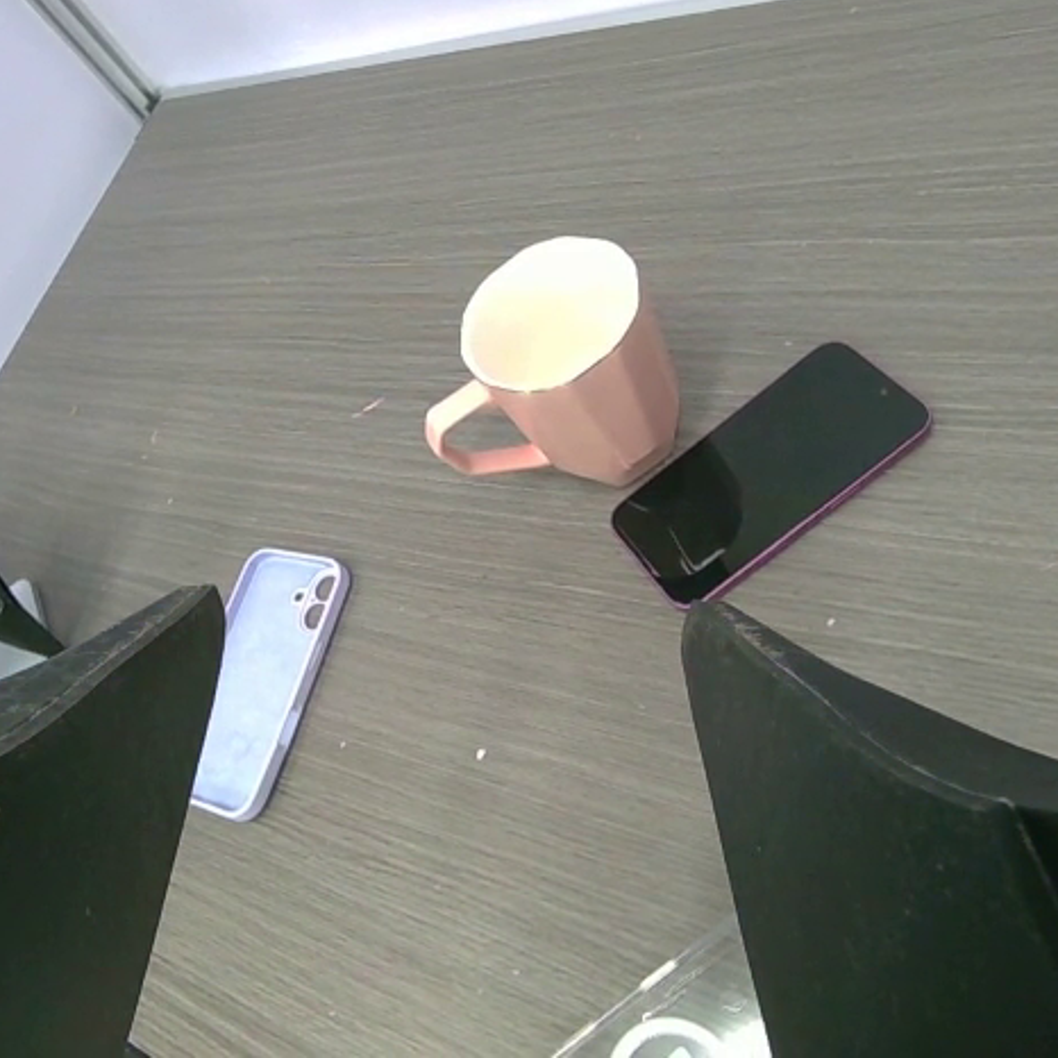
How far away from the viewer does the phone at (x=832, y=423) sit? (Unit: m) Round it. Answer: 0.42 m
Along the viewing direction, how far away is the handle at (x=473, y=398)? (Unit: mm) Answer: 398 mm
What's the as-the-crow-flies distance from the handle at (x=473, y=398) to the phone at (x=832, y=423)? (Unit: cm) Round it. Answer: 17 cm
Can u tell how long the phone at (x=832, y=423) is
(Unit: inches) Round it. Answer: 6 in
